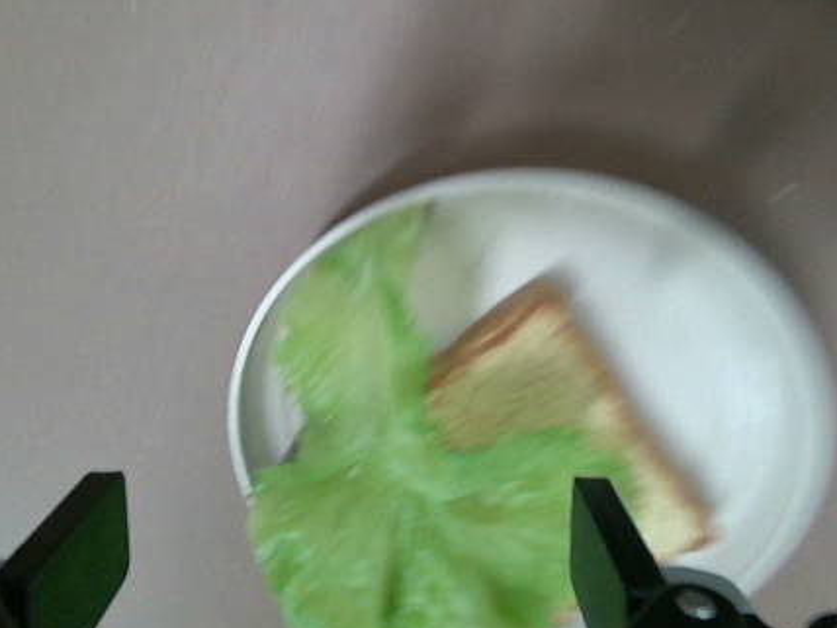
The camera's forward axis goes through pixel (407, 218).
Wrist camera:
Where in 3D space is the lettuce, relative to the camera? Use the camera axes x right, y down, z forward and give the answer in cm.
(0.2, 9.9, 22.1)
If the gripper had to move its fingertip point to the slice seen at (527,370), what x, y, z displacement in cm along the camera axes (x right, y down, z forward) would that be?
(5.0, -1.0, 8.4)
